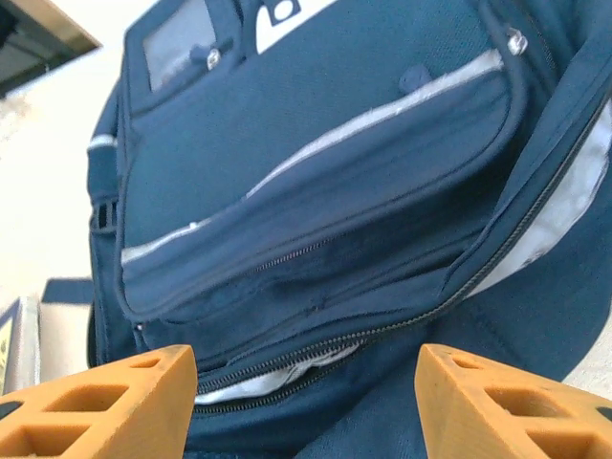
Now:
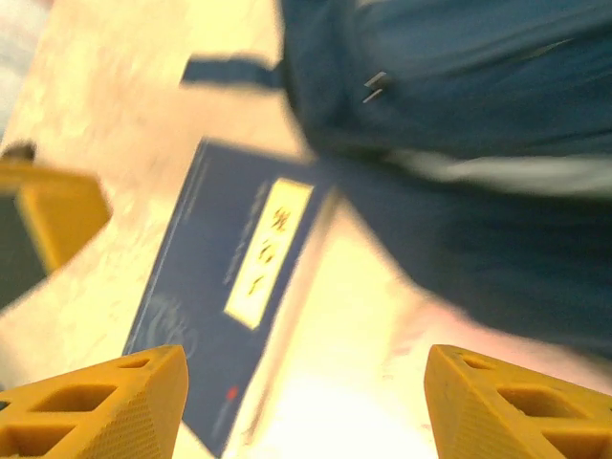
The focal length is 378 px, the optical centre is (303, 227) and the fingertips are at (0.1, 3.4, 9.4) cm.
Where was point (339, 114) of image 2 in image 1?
[127, 342]
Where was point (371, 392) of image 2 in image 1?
out of view
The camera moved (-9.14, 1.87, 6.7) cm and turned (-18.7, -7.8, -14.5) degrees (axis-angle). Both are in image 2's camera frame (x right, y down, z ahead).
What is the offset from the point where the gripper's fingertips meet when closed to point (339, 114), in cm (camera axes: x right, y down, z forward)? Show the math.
Same point in image 1: (127, 342)
Lens distortion: small
With the camera's turn undone = (127, 342) rotated by (18.7, 7.8, 14.5) degrees = (184, 176)
Shift in x = 184 − 339 = -155 px
Pixels from centre = 184 − 303 = -119 px
Depth = (focal length × move right − pixels from centre × move ahead) / shift = (378 × (-9.14) − (-119) × 6.7) / (-155) = (-3454.92 − (-797.3)) / (-155) = -2657.62 / (-155) = 17.1 cm
Right of the camera = (x − centre x) × depth / focal length = (339 − 303) × 17.1 / 378 = 1.6 cm
Down from the camera = (y − centre y) × depth / focal length = (114 − 227) × 17.1 / 378 = -5.1 cm
From the fingertips = (right, down, depth) − fingertips = (1.6, -5.1, 17.1) − (0.1, 3.4, 9.4) = (1.5, -8.5, 7.7) cm
If I closed now, would that point be between the fingertips? no
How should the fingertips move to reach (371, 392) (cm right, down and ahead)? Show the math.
Same point in image 1: out of view, so can't triangulate
Estimated depth ≈ 20.3 cm
Right of the camera = (x − centre x) × depth / focal length = (371 − 303) × 20.3 / 378 = 3.7 cm
Down from the camera = (y − centre y) × depth / focal length = (392 − 227) × 20.3 / 378 = 8.9 cm
From the fingertips = (right, down, depth) − fingertips = (3.7, 8.9, 20.3) − (0.1, 3.4, 9.4) = (3.6, 5.5, 10.9) cm
If I closed now, would that point be between the fingertips? no
